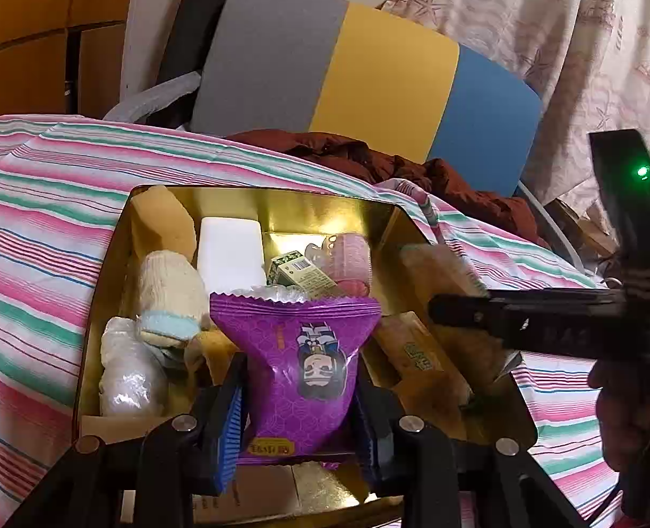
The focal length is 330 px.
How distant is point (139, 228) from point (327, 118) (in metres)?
0.816

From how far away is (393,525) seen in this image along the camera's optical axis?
0.510 ft

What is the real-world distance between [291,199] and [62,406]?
0.264 meters

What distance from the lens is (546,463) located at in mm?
212

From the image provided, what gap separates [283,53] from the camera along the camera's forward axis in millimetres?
826

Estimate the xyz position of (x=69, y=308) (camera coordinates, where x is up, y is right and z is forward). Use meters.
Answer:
(-0.033, -0.195, 0.196)

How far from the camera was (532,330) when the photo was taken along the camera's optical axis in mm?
114

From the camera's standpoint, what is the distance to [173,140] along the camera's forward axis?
1.443ft

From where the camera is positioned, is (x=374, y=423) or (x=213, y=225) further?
(x=213, y=225)

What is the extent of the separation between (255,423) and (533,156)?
51.38 inches

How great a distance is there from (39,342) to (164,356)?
11.1cm

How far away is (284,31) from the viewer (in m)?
0.797

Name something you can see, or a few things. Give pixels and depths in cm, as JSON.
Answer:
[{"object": "sponge", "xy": [160, 221], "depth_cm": 22.0}, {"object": "white block", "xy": [230, 255], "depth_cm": 26.3}, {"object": "knitted sock", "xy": [171, 298], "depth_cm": 17.4}, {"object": "gold tin", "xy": [406, 223], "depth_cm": 33.9}, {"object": "purple packet", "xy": [304, 370], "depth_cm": 8.6}, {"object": "pink roller", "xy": [350, 255], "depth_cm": 28.6}]

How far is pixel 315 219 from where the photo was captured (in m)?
0.338

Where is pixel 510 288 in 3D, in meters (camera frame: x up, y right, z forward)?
(-0.033, 0.272, 0.424)

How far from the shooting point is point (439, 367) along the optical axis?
0.709ft

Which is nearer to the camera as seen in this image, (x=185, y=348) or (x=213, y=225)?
(x=185, y=348)
